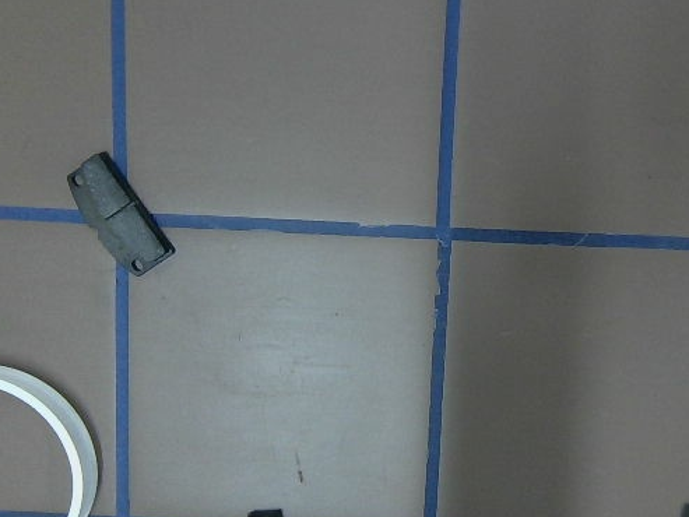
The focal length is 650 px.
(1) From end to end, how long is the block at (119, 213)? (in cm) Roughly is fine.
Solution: Roughly 9 centimeters.
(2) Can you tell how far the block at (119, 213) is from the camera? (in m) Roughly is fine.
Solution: Roughly 0.47 meters.
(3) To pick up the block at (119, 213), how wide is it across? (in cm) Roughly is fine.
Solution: Roughly 4 centimeters.
